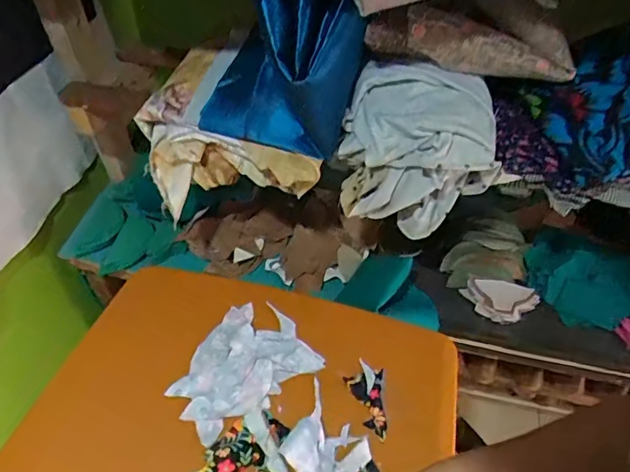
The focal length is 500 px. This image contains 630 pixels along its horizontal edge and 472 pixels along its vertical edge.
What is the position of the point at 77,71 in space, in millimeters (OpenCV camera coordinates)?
(-387, -268, 813)

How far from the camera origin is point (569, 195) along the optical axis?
1.941 feet

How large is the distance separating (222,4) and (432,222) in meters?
0.365

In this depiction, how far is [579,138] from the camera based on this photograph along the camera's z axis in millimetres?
567

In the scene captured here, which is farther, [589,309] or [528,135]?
[589,309]

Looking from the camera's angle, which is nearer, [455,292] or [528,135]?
[528,135]

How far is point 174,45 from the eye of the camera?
0.815m

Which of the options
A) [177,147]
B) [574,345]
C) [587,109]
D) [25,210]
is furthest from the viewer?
[25,210]

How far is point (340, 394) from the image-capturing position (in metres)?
0.597

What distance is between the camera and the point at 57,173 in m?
0.890

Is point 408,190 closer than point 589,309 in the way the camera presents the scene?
Yes

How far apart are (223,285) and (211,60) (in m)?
0.317

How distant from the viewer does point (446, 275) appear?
0.810m

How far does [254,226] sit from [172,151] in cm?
25.7

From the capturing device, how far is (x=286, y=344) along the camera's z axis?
0.635m

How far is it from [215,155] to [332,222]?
296mm

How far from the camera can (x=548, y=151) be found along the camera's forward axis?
1.921 ft

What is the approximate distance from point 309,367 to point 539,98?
437 mm

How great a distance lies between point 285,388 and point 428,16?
46.3 cm

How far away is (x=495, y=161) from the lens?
23.18 inches

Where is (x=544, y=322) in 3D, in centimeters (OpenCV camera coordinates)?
(34.9, 13.2, 75.7)

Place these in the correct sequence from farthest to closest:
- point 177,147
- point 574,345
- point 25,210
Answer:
1. point 25,210
2. point 574,345
3. point 177,147

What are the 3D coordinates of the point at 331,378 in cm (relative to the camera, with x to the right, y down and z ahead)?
(2.0, 17.5, 60.9)
